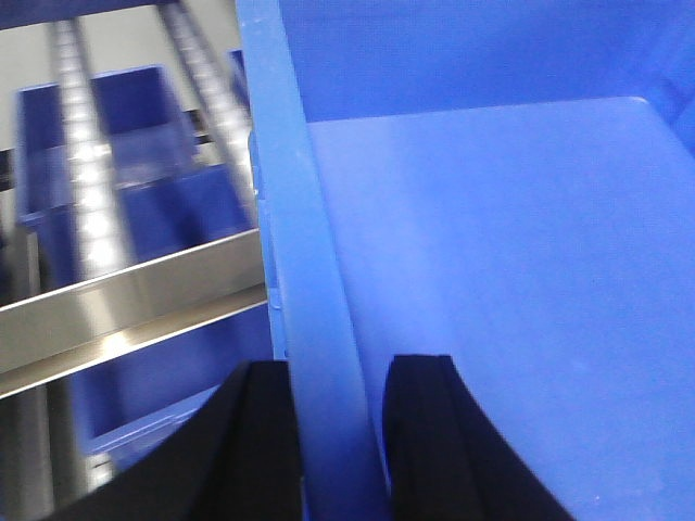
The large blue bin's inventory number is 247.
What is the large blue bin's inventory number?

247

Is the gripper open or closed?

Nearly closed, on a rim

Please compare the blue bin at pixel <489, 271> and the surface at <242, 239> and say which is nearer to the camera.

The blue bin at pixel <489, 271>.

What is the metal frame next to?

The metal frame is next to a large blue bin.

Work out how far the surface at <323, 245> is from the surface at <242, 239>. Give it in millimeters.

301 millimetres.

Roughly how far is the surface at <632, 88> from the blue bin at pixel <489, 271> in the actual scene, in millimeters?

209 millimetres.

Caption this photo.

Black gripper fingers at a blue bin's edge

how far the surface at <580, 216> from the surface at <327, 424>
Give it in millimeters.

293 millimetres.

